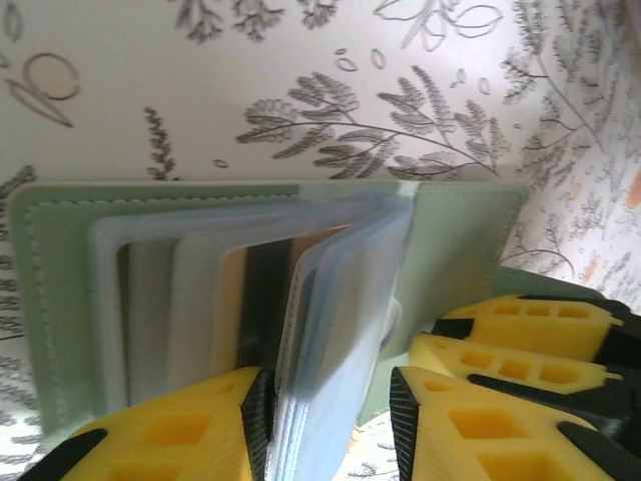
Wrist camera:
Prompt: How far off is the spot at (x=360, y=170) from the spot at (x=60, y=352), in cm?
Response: 9 cm

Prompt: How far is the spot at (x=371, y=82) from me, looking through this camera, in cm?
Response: 10 cm

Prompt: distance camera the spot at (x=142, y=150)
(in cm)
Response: 8 cm

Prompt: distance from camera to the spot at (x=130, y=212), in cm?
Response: 8 cm

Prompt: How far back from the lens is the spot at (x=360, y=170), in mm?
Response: 112 mm

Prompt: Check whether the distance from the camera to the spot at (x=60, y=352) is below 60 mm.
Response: nope

